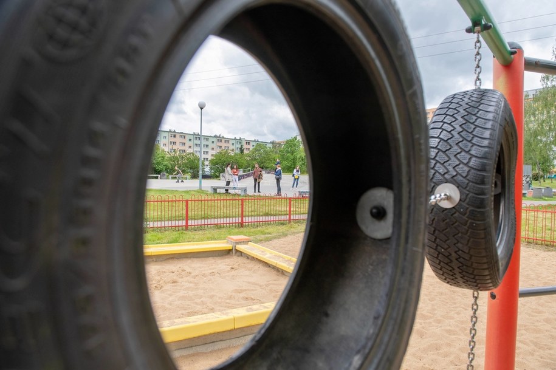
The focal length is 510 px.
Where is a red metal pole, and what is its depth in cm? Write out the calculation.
Position in the image: (511, 280)
Endpoints: (501, 368), (518, 50)
Size in pixels = sqrt((518 - 501)^2 + (368 - 50)^2) = 318 px
Real size ≈ 115.0 cm
Depth = focal length * real size / size in pixels = 510 * 115.0 / 318 = 184.4 cm
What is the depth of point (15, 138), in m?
0.966
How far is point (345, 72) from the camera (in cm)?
119.0
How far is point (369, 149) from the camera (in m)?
1.203
